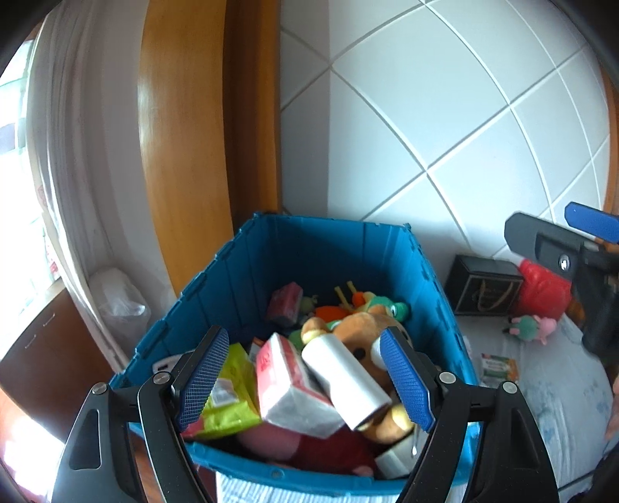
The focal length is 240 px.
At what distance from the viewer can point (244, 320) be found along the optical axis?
506 millimetres

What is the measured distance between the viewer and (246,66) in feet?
1.423

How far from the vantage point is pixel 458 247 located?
0.703m

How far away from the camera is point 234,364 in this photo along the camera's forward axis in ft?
0.866

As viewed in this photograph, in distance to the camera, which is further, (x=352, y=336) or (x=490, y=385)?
(x=490, y=385)

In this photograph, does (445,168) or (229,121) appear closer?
(229,121)

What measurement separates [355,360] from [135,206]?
1.067 metres

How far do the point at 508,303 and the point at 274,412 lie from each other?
34.84 inches

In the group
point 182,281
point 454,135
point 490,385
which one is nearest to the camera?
point 490,385

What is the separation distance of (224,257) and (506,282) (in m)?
0.846

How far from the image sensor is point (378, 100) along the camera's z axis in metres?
0.528

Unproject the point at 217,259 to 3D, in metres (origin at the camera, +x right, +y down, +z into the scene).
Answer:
(-0.156, -0.008, 0.405)

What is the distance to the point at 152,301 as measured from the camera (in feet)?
3.606

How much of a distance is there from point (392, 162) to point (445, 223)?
266 mm

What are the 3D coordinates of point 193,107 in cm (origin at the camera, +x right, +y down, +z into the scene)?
(-28.5, -39.9, 46.1)

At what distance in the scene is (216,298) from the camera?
395 mm

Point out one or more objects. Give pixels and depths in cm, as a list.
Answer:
- crate (328,247): 63.8 cm

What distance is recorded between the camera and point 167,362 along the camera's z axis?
0.255 metres
